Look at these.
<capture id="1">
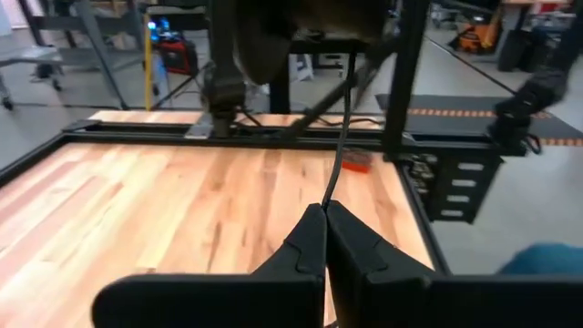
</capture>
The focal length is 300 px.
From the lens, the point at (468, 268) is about 1.25 m away.
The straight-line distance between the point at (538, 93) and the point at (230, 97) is 0.58 m.
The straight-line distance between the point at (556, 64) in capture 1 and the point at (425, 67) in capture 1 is 3.65 m.
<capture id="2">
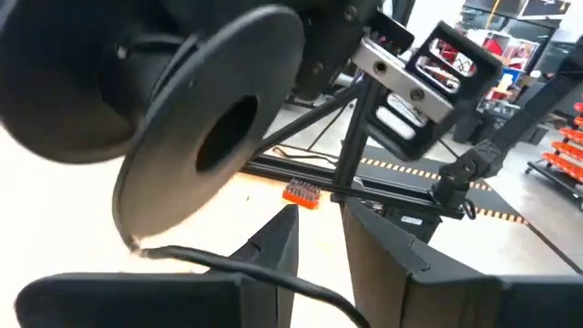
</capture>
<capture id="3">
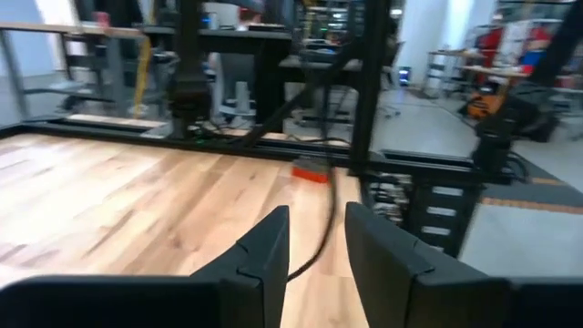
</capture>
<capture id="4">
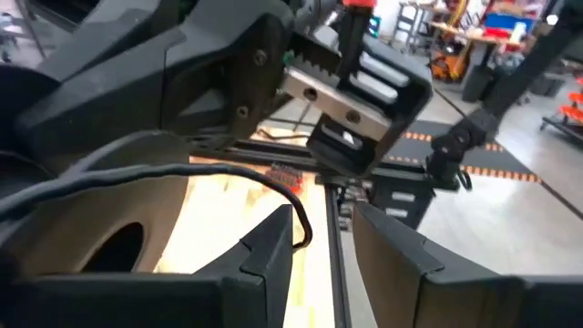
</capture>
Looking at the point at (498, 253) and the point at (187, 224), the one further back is the point at (498, 253).
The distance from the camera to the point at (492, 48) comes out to 3.76 m.
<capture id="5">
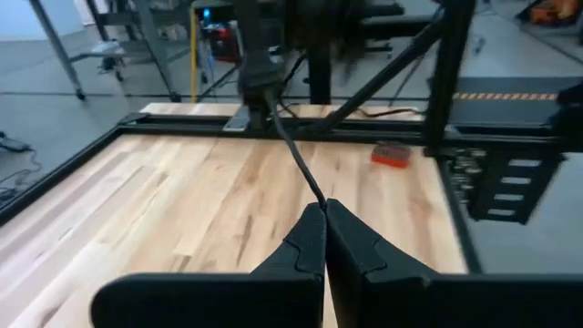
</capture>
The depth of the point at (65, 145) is 2.21 m.
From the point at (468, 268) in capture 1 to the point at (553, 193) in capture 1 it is 0.91 m.
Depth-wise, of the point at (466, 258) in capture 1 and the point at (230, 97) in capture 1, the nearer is the point at (230, 97) in capture 1.
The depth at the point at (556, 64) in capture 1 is 0.51 m.
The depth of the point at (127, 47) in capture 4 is 0.08 m.
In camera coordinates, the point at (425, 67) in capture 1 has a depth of 3.77 m.
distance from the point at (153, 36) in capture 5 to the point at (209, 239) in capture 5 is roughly 2.71 m
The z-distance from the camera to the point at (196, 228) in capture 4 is 0.43 m.
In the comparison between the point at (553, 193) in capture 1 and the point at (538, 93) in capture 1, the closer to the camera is the point at (538, 93) in capture 1.
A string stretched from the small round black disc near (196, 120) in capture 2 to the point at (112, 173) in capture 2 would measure 0.54 m.
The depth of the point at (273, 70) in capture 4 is 0.11 m.
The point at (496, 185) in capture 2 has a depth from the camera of 2.98 m.
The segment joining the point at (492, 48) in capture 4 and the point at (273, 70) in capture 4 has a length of 4.71 m.
